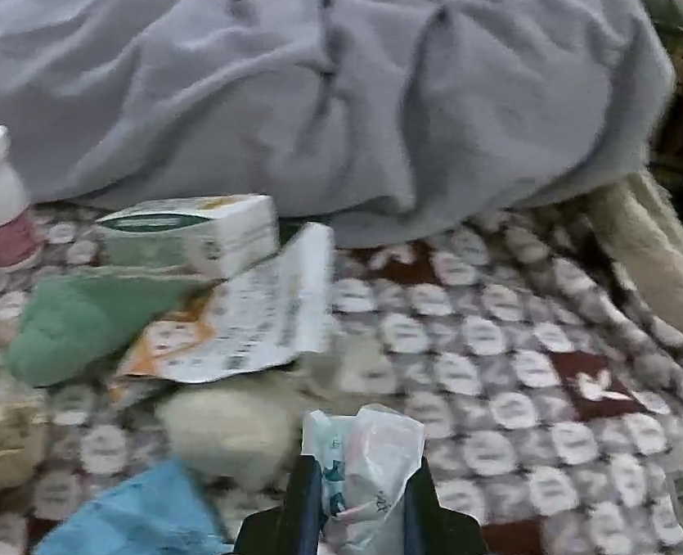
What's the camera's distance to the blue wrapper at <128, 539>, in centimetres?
It's roughly 17.4cm from the lens.

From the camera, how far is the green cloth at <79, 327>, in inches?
The camera is 9.4in from the green cloth at <79, 327>.

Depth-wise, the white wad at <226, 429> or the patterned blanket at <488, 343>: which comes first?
The white wad is closer.

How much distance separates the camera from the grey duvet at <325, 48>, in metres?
About 0.308m from the camera.

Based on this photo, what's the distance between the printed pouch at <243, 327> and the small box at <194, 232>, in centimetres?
About 6.7cm, straight-line.

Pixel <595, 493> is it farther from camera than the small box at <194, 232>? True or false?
false

